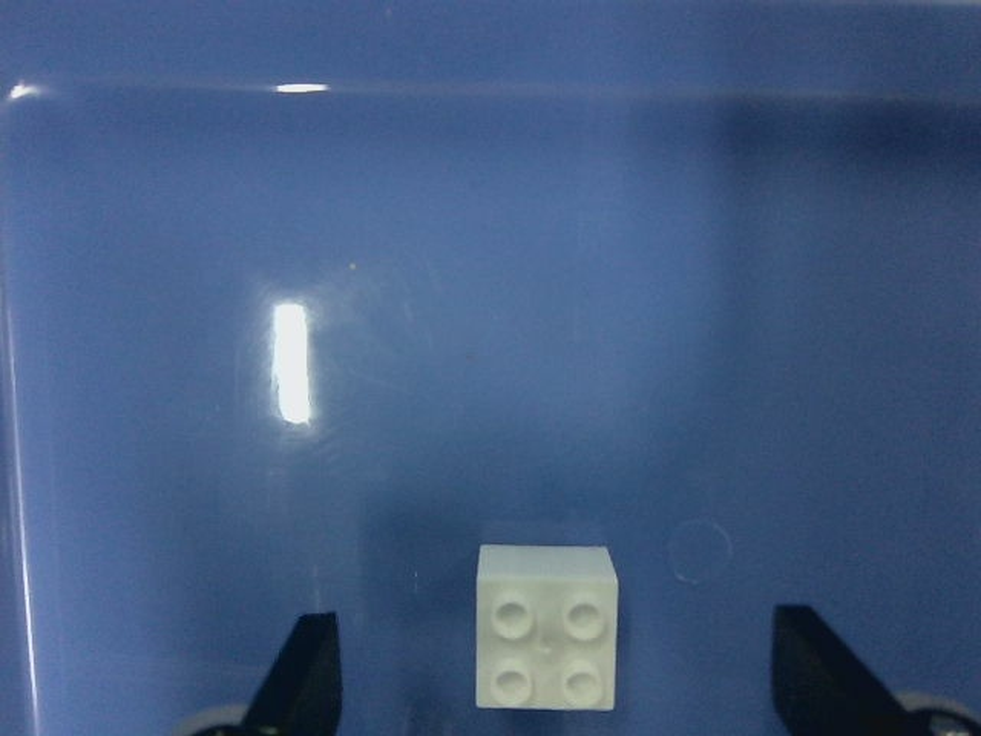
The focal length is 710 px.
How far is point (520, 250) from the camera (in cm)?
17.3
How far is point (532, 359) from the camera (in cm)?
17.6
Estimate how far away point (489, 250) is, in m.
0.173
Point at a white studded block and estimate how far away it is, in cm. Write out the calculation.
Pixel: (546, 598)
Edge pixels: (478, 626), (616, 628)
Span in the image = √((616 - 478)² + (628 - 626)²) = 138 px
Actual span ≈ 3.1 cm
Distance = focal length × actual span / span in the image = 710 × 3.1 / 138 = 15.9 cm
